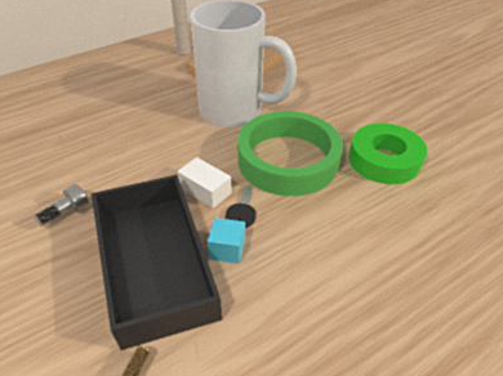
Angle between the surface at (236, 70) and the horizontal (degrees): 90
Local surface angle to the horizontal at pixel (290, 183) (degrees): 90
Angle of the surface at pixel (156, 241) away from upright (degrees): 90
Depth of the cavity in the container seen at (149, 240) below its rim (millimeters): 25
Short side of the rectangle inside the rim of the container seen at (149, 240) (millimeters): 64
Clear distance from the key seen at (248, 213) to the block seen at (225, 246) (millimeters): 12
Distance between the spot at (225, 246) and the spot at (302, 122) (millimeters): 172
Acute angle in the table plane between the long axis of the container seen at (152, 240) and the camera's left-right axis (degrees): 71
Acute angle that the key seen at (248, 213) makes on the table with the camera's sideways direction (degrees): 78
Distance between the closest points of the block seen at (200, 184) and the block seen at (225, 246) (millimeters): 32
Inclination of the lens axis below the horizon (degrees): 44
